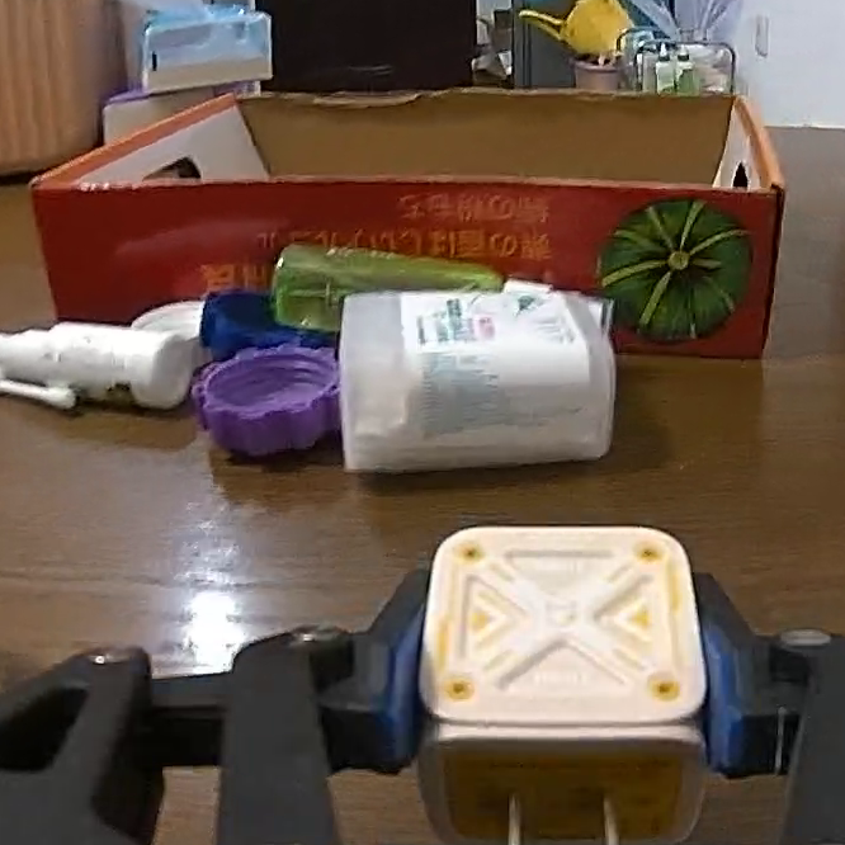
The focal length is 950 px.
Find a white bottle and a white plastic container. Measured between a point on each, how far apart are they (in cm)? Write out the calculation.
White bottle: pixel (75, 363), depth ~ 32.6 cm
White plastic container: pixel (448, 379), depth ~ 27.5 cm
Gap across the image ~ 15.2 cm
Depth gap = 32.6 - 27.5 = 5.1 cm
Straight-line distance = sqrt(gap across the image**2 + depth gap**2) = sqrt(15.2**2 + 5.1**2) = 16.0 cm
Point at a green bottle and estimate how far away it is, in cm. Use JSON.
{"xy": [315, 277], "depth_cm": 34.6}
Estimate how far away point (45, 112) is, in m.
0.667
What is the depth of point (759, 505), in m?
0.281
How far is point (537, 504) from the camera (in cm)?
28.3
